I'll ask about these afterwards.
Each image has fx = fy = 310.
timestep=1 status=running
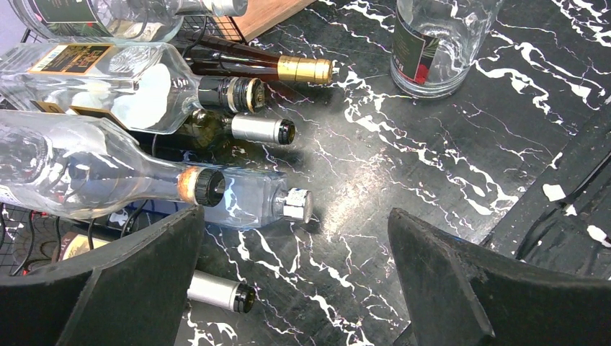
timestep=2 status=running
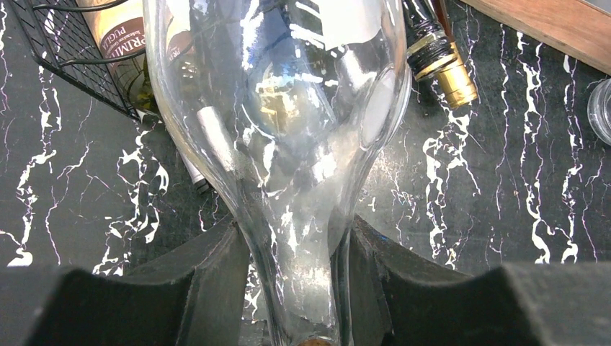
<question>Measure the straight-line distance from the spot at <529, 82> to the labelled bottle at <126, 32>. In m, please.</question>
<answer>~0.452 m.</answer>
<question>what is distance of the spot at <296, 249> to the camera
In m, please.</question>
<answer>~0.120 m.</answer>
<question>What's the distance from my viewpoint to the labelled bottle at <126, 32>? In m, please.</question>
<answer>~0.243 m.</answer>
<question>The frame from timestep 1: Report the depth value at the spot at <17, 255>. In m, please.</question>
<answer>~0.447 m.</answer>
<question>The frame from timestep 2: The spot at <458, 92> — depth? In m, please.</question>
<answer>~0.318 m.</answer>
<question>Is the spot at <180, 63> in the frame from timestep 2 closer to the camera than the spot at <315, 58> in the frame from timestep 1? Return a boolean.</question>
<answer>True</answer>
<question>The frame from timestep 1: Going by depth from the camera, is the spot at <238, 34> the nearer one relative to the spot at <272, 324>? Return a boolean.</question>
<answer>False</answer>
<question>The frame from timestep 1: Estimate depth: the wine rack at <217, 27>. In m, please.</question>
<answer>~0.475 m.</answer>
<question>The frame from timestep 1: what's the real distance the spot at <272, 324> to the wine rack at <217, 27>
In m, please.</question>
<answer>~0.424 m.</answer>
